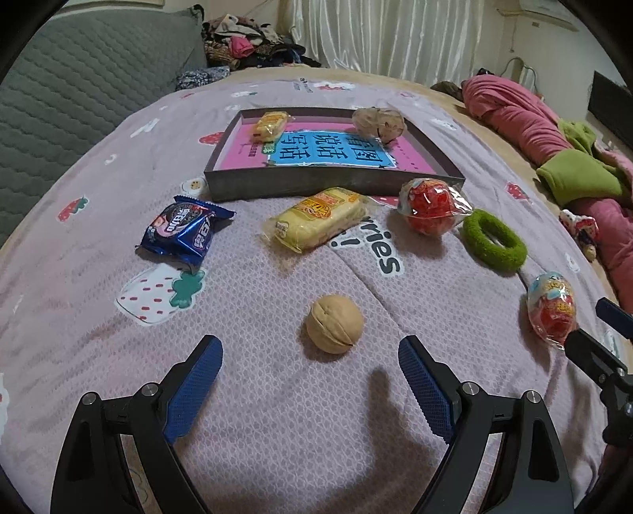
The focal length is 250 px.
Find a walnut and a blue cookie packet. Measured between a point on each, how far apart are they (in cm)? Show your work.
Walnut: at (334, 328), depth ≈ 12.9 cm
Blue cookie packet: at (184, 233), depth ≈ 16.9 cm
Offset across the image ≈ 12.6 cm
Depth offset = 16.9 - 12.9 = 4.0 cm
Distance = √(offset across the image² + depth offset²) = √(12.6² + 4.0²) = 13.2 cm
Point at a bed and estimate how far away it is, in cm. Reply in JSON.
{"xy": [277, 415], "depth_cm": 11.2}
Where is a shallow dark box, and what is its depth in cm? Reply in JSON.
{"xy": [332, 180], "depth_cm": 24.0}
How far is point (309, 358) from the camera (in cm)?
13.6
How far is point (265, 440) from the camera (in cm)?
10.2
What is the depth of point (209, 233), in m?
0.192
